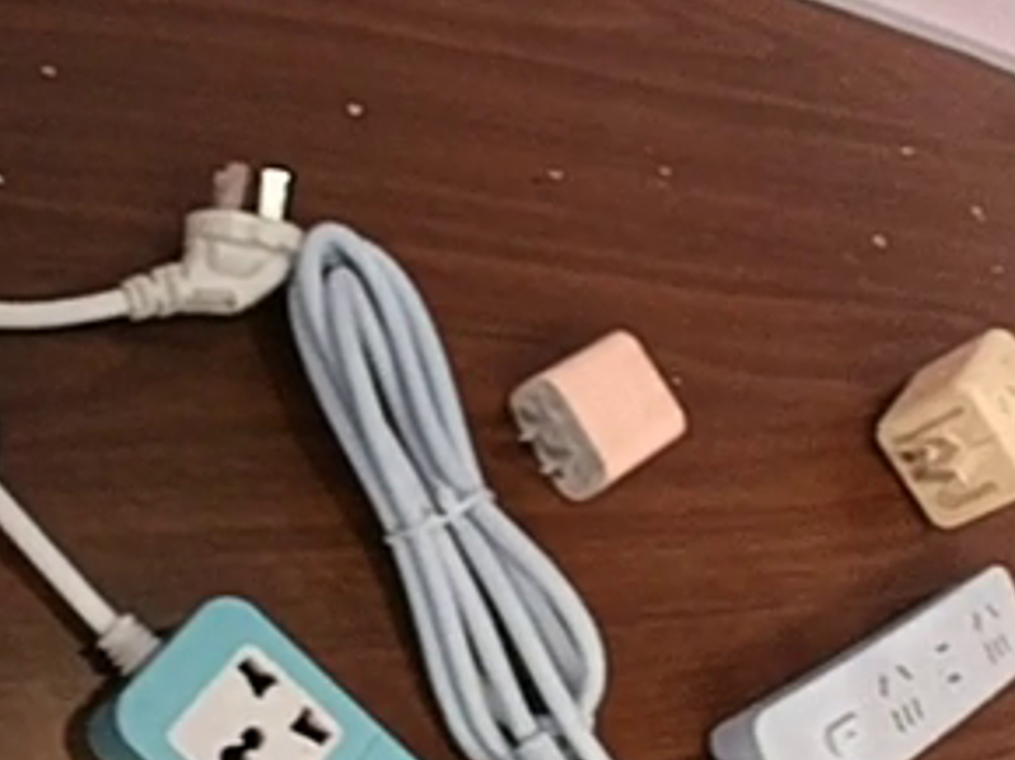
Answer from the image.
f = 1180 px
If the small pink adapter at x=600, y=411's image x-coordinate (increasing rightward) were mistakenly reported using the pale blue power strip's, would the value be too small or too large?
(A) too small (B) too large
B
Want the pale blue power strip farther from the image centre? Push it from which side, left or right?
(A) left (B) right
A
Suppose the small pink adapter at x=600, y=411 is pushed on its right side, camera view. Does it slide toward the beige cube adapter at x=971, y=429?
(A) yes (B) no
B
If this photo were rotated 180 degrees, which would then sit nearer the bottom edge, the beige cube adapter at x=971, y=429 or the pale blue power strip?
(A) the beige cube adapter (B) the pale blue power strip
A
